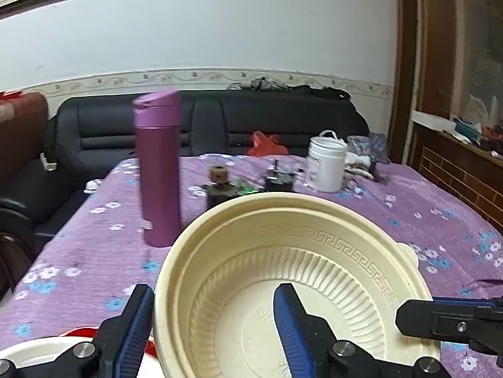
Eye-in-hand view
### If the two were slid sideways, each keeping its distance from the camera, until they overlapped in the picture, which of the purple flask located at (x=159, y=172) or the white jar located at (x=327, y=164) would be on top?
the purple flask

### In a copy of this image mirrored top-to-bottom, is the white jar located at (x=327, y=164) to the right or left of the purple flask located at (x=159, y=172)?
right

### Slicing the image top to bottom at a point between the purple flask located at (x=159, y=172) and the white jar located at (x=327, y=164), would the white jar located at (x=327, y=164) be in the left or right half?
right

